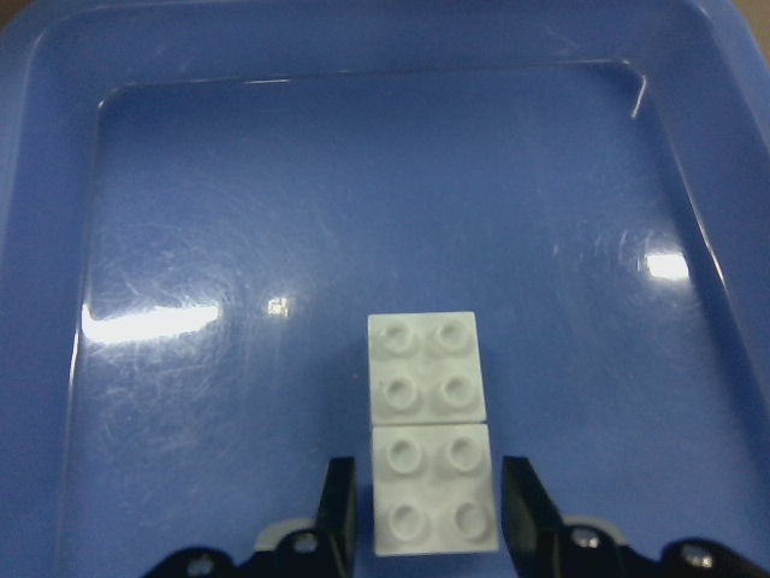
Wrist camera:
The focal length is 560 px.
[INFO] the blue tray seen at [217, 216] approach-axis distance ahead of gripper: 4 cm.
[INFO] the blue tray seen at [217, 216] lateral side relative to the gripper: Left.
[INFO] the blue tray seen at [217, 216] above/below tool axis (wrist cam): Up 8 cm.
[INFO] TCP centering move for the white blocks seen at [427, 397]: Left 0 cm; up 3 cm.
[INFO] lens-to-white blocks seen at [427, 397] distance: 15 cm.
